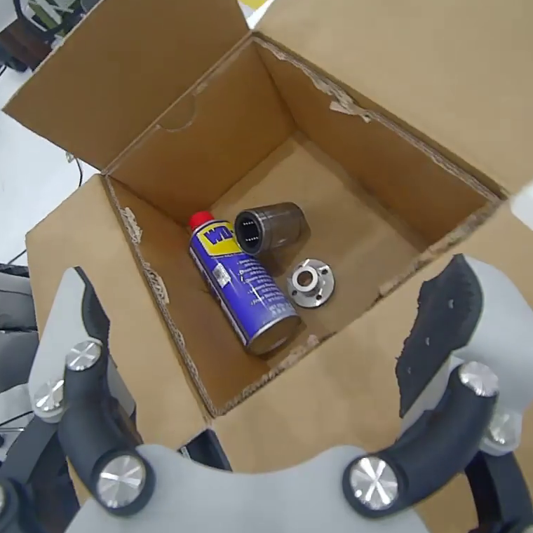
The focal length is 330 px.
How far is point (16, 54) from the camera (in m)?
2.18
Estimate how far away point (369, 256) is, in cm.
37.0
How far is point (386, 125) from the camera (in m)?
0.25
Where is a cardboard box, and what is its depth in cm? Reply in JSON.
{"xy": [459, 69], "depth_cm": 21.6}
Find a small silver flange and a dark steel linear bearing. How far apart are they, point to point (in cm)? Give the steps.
Small silver flange: pixel (311, 282), depth ≈ 38.0 cm
Dark steel linear bearing: pixel (272, 226), depth ≈ 36.0 cm
Offset across the image ≈ 7.6 cm
Depth offset = 38.0 − 36.0 = 2.0 cm
Distance = √(offset across the image² + depth offset²) = √(7.6² + 2.0²) = 7.9 cm
